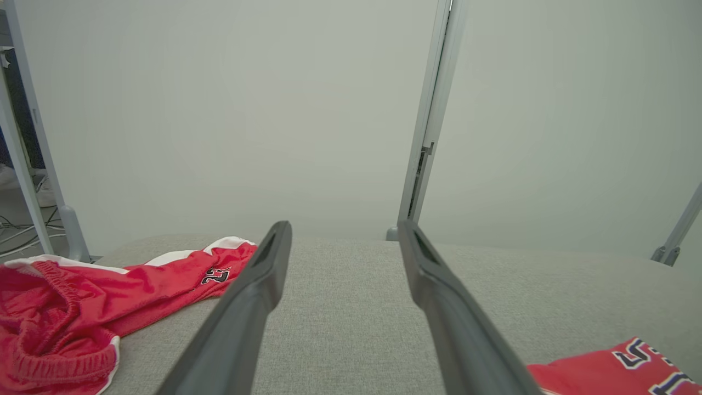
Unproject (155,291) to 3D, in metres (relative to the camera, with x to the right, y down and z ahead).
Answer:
(-0.194, 0.083, 0.259)

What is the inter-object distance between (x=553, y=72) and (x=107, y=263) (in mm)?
1001

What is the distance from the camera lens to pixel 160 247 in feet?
1.337

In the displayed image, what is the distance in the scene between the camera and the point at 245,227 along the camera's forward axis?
30.90 inches

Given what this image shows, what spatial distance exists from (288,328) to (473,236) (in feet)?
2.396

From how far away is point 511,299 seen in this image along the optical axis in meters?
0.340

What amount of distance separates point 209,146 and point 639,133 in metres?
1.212

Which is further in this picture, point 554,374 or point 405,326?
point 405,326

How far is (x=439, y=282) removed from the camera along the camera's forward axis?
7.6cm

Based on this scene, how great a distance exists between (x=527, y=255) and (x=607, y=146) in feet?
1.848

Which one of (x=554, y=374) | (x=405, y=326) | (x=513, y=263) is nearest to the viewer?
(x=554, y=374)

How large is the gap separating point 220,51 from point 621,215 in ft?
4.177

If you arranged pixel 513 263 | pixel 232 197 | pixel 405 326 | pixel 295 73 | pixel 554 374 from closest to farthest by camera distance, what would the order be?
pixel 554 374 → pixel 405 326 → pixel 513 263 → pixel 295 73 → pixel 232 197

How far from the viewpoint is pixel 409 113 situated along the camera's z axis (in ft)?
2.276

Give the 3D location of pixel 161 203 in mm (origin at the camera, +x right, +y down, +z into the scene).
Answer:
(-534, -11, 742)

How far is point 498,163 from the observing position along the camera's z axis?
0.757 m

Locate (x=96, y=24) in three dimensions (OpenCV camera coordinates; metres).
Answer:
(-0.579, -0.414, 0.571)

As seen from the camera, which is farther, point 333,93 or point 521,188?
point 521,188

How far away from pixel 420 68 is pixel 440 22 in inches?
4.18

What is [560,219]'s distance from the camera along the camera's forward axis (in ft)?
2.753

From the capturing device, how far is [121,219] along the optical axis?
2.467 feet

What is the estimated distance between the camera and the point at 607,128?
734mm

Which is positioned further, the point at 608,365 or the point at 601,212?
the point at 601,212
